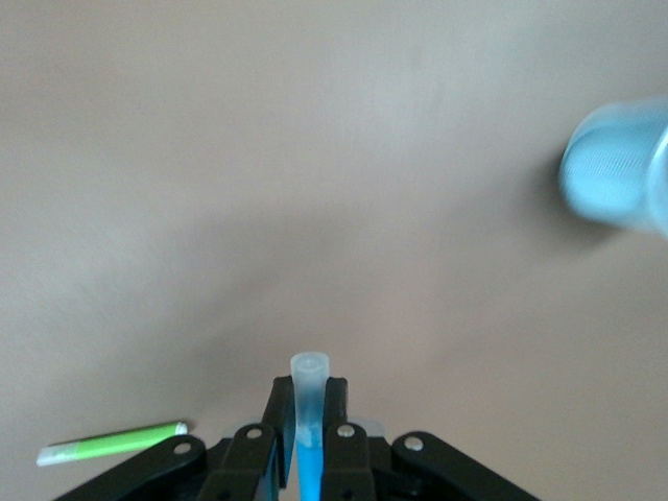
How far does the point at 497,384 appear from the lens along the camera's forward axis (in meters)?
0.37

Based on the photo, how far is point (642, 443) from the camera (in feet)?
1.26

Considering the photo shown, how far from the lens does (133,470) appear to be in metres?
0.10

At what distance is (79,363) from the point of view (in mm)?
355

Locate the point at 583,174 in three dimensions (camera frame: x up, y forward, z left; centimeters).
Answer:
(5.8, 29.9, -18.5)

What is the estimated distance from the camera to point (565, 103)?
32.1 centimetres

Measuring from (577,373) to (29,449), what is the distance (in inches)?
20.04

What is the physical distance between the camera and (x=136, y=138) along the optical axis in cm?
31.9

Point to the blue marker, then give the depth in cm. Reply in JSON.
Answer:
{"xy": [311, 422], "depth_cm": 15.1}

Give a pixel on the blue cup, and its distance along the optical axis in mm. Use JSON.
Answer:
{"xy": [617, 173], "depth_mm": 265}

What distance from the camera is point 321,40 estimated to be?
30.9 centimetres

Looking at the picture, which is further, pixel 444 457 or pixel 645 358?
pixel 645 358

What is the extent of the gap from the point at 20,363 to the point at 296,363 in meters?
0.34

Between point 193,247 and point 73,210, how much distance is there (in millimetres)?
102

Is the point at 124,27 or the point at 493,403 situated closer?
the point at 124,27

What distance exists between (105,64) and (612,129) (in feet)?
1.25

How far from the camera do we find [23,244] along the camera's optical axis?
0.33 m

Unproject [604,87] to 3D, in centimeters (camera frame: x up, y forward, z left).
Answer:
(13.2, 31.9, -21.4)

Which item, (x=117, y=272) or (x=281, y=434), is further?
(x=117, y=272)
